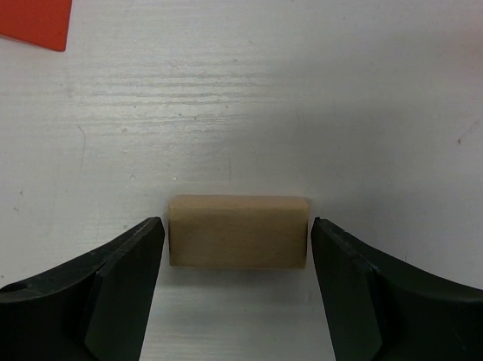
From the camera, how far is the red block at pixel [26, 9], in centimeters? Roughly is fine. Roughly 14 centimeters.
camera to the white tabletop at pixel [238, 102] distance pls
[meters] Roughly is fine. Roughly 0.15 meters.
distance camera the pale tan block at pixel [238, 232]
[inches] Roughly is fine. Roughly 6 inches.
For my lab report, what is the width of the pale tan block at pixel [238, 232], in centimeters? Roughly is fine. Roughly 3 centimeters.
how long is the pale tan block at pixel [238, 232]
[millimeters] Roughly 59 millimeters.
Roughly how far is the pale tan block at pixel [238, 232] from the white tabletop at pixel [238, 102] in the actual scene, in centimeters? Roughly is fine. Roughly 6 centimeters.
